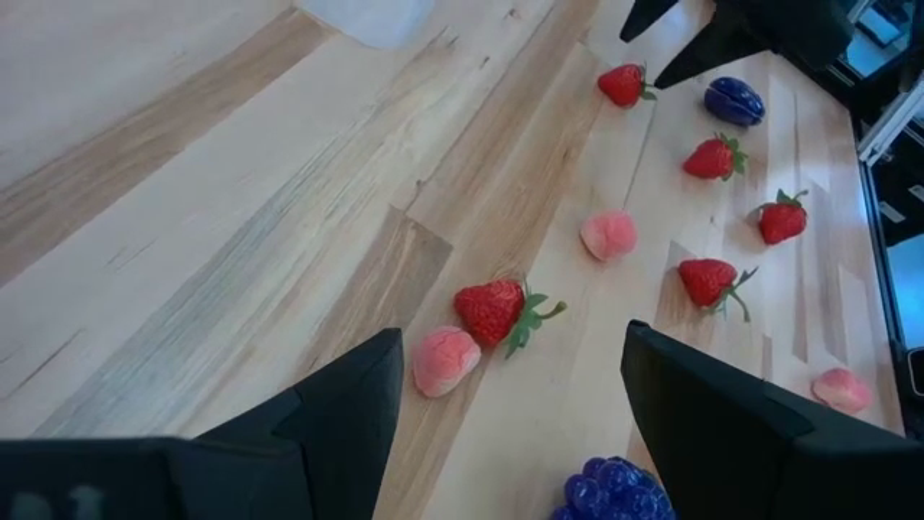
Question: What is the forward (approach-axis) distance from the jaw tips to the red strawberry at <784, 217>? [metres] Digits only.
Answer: 0.27

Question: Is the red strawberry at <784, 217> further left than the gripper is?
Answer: Nope.

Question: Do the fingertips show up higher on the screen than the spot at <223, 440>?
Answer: Yep.

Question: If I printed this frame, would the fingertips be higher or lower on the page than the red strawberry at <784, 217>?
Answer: Lower.

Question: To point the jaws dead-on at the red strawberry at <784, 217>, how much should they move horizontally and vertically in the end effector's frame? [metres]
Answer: right by 0.25; down by 0.04

